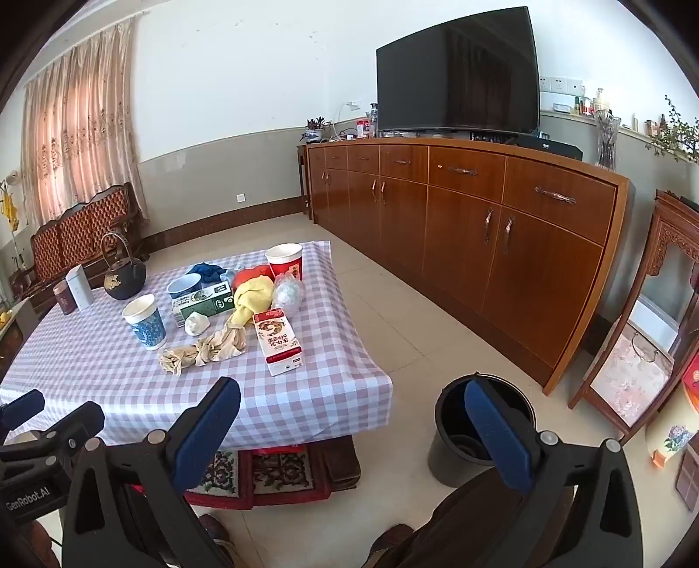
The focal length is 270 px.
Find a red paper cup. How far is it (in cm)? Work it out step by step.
Pixel: (282, 257)
Opposite edges: (267, 261), (301, 261)
Size in pixels = 301 - 267 = 34 px
True size ≈ 6.6 cm
Depth = focal length * true size / size in pixels = 270 * 6.6 / 34 = 52.4 cm
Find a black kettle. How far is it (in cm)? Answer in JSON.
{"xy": [125, 277], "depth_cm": 52.4}
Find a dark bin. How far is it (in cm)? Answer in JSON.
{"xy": [457, 456], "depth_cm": 43.7}
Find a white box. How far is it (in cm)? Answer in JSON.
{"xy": [282, 351], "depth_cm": 33.1}
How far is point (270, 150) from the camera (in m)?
2.378
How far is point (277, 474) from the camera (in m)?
0.523
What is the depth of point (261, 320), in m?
0.394
